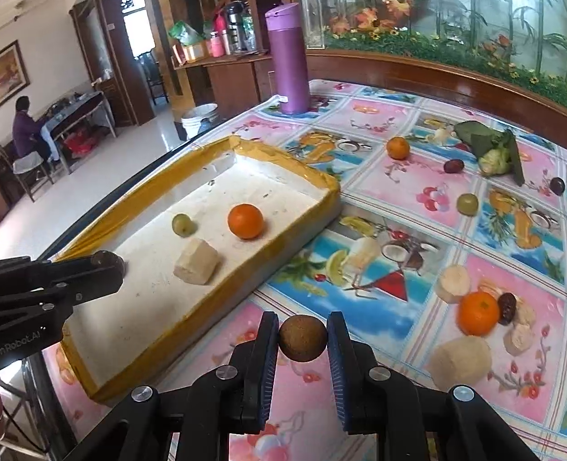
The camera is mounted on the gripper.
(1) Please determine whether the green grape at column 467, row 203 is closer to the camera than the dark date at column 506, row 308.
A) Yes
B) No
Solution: B)
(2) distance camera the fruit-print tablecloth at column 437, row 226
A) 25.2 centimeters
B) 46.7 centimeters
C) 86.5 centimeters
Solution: A)
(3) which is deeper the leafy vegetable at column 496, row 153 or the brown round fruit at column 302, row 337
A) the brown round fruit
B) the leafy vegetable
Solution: B)
